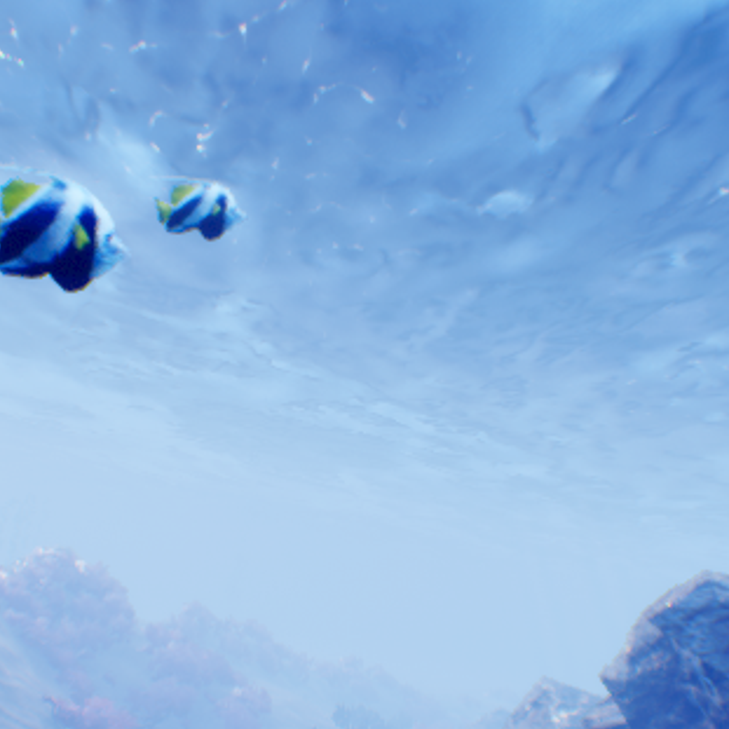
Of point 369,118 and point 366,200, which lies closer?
point 369,118

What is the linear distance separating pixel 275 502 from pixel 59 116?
6168cm

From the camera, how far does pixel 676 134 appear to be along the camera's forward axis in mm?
13221

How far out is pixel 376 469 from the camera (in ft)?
156

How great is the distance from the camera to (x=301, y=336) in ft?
83.5

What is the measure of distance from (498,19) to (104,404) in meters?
34.6

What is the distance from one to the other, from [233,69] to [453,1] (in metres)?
4.00

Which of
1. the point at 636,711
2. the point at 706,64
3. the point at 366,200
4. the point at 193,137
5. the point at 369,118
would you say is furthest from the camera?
the point at 366,200

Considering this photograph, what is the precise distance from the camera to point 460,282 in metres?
19.7

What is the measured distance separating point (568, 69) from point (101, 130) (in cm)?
904

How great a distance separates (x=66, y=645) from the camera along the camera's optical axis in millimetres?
19795

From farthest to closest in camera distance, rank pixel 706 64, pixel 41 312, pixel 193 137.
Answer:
pixel 41 312 → pixel 193 137 → pixel 706 64

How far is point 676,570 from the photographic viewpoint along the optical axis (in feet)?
248

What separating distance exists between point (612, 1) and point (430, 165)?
479 centimetres

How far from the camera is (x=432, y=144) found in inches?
566

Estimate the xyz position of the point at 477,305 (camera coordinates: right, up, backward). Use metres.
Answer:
(3.01, 1.48, -20.98)

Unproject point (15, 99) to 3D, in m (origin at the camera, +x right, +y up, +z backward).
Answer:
(-6.85, 5.08, -14.84)

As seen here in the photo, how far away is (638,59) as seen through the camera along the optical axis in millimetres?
11762

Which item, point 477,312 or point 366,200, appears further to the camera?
point 477,312

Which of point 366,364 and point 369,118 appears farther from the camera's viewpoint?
point 366,364

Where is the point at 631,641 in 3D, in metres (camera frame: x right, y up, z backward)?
(3.20, -3.37, -8.94)

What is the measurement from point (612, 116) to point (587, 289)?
6638 mm

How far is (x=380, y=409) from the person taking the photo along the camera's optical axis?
32.9 meters
